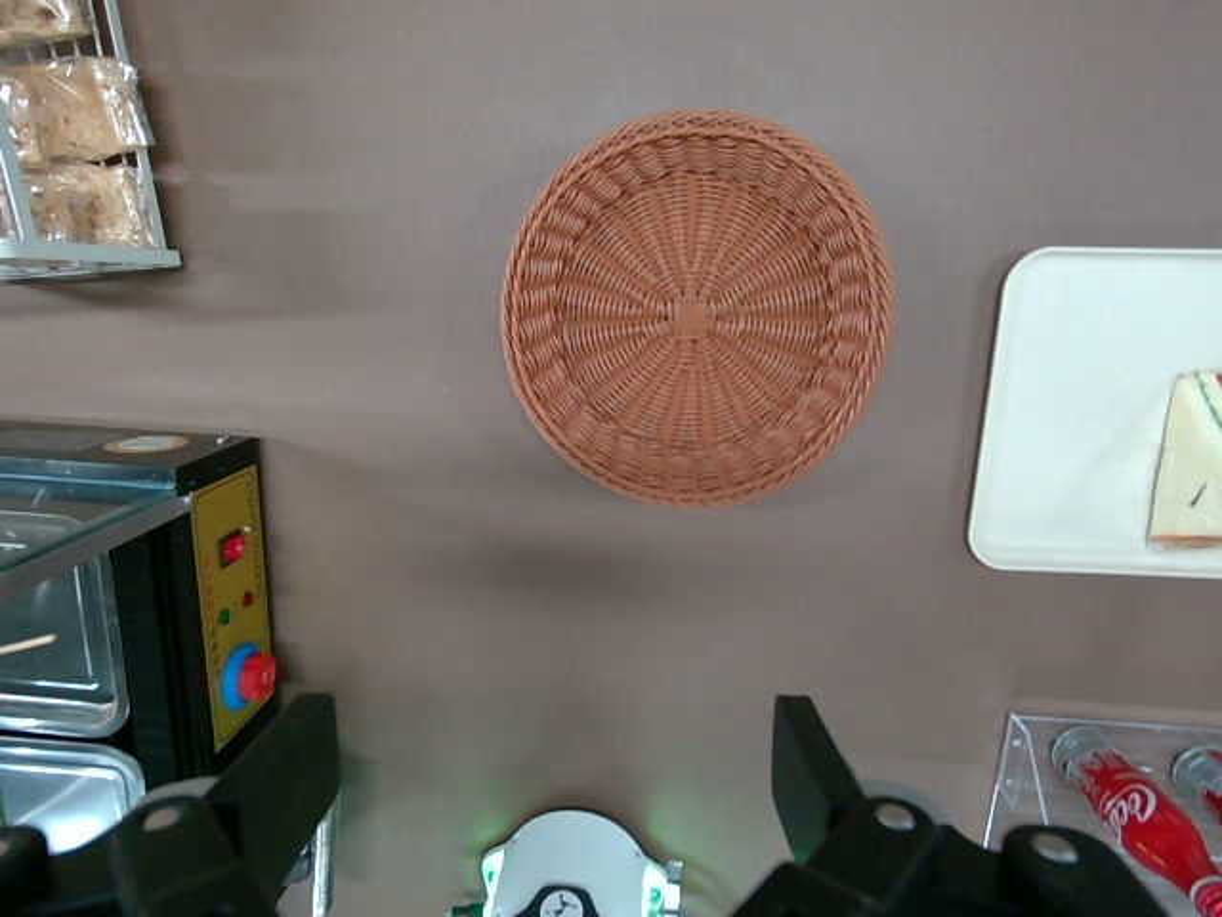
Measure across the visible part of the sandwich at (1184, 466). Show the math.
Real size ≈ 14.7 cm
Opposite edges: (1184, 373), (1184, 547)
Apparent size = 547 - 373 = 174 px
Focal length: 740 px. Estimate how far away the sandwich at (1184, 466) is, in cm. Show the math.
Depth = focal length * real size / apparent size = 740 * 14.7 / 174 = 62.5 cm
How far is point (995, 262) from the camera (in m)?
0.58
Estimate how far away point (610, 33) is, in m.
0.56
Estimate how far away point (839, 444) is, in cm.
56.9
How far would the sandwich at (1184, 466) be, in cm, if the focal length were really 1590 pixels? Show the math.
Depth = focal length * real size / apparent size = 1590 * 14.7 / 174 = 134.3 cm
